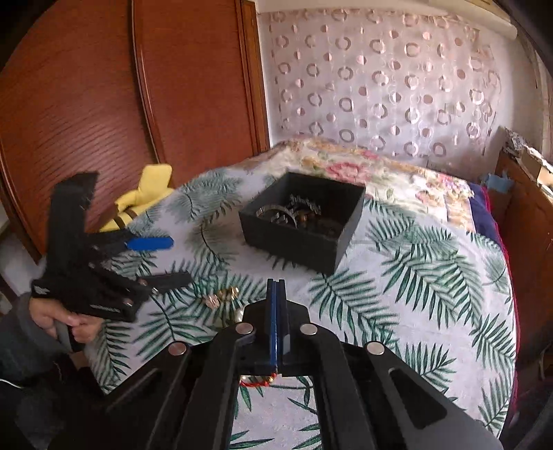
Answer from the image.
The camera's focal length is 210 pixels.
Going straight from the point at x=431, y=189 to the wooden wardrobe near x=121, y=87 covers 1.56 metres.
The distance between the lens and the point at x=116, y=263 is 0.28 metres.
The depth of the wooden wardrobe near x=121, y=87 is 0.54 metres.
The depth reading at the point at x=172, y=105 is 0.78 metres.
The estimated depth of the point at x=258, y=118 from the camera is 1.32 metres.
